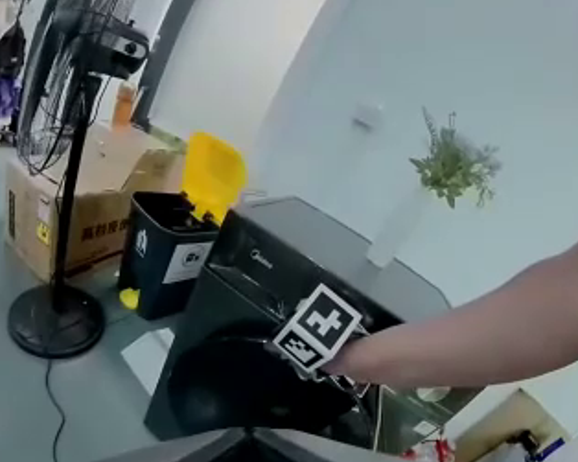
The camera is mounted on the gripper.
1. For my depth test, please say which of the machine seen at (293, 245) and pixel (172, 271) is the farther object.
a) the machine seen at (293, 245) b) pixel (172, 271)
b
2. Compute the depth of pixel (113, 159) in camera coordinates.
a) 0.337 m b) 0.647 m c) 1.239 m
c
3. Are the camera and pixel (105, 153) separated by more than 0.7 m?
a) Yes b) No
a
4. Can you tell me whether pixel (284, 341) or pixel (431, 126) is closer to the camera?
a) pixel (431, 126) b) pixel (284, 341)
b
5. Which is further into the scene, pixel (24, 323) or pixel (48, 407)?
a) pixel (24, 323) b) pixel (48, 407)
a
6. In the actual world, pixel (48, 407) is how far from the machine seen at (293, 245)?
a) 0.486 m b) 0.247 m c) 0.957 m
c
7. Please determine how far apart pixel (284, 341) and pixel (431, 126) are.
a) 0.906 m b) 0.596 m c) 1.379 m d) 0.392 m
b
